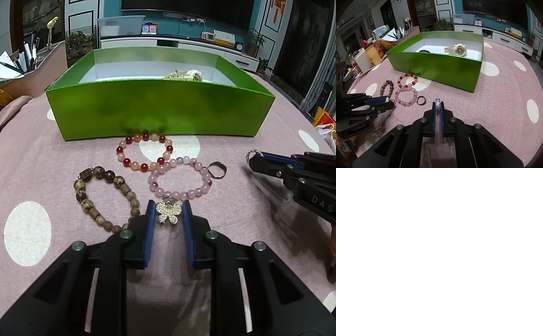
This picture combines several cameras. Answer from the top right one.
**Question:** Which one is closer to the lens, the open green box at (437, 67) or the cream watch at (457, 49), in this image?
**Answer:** The open green box.

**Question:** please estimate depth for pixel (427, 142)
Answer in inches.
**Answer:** ~4.0 inches.

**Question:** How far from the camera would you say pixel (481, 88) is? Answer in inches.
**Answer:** ~6.1 inches.

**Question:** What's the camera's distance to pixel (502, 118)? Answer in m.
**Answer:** ~0.102 metres.

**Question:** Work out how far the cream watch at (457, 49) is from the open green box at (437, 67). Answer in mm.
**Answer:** ~128 millimetres.

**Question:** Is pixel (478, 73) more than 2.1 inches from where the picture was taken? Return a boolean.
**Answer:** True

